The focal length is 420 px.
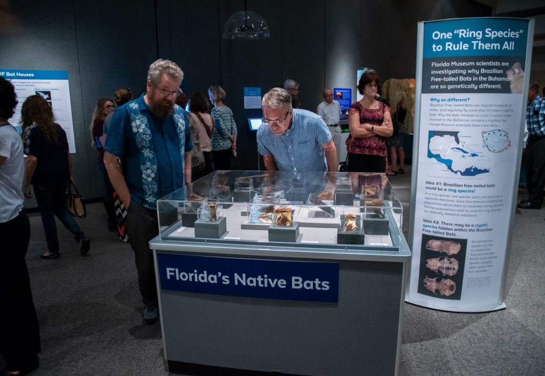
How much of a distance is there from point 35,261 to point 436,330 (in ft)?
11.7

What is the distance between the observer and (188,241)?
1994mm

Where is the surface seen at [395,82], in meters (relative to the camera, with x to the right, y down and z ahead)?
(2.80, -2.39, 9.43)

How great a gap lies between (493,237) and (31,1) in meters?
6.02

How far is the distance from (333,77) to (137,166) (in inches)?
272

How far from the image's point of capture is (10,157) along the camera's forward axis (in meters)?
2.07

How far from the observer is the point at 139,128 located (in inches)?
95.3

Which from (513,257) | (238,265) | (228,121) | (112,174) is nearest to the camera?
(238,265)

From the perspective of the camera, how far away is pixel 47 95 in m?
5.71

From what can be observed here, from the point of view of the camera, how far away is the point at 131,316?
9.50 feet

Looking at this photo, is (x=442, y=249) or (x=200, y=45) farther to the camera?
(x=200, y=45)

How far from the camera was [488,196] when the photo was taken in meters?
2.66

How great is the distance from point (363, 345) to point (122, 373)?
4.32 ft

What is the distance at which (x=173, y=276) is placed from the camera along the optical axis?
2.02 metres

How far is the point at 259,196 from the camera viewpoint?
6.86ft

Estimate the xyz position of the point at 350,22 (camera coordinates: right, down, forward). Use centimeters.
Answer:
(165, -349, 879)

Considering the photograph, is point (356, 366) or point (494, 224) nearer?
point (356, 366)

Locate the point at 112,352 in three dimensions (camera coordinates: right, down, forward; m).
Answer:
(-0.95, 0.98, 2.46)

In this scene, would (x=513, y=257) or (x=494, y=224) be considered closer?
(x=494, y=224)

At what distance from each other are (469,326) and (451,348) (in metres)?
0.32

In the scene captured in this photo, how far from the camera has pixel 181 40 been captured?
681 cm

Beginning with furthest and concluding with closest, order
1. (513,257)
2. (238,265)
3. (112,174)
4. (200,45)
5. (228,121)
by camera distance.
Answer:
(200,45), (228,121), (513,257), (112,174), (238,265)

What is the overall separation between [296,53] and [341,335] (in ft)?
22.9
